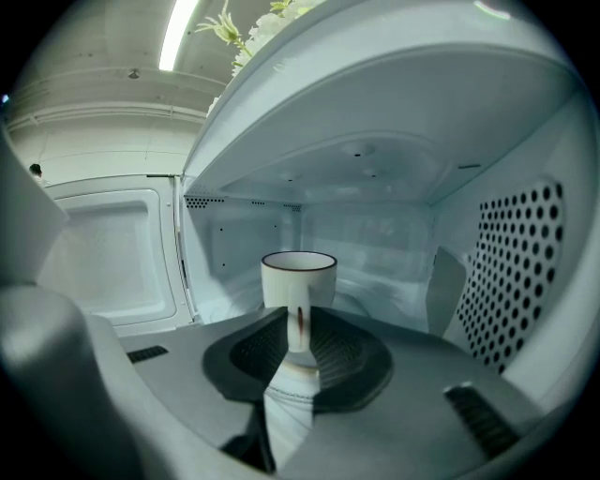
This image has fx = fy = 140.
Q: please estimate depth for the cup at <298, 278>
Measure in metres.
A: 0.118 metres.
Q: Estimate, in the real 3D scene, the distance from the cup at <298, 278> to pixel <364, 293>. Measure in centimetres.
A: I get 20.0 centimetres.
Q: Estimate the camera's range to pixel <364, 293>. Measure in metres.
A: The depth is 0.253 metres.
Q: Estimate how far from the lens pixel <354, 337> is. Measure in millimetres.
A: Approximately 63 millimetres.
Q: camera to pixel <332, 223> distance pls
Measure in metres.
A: About 0.312 metres from the camera.
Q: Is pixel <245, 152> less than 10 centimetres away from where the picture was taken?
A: Yes
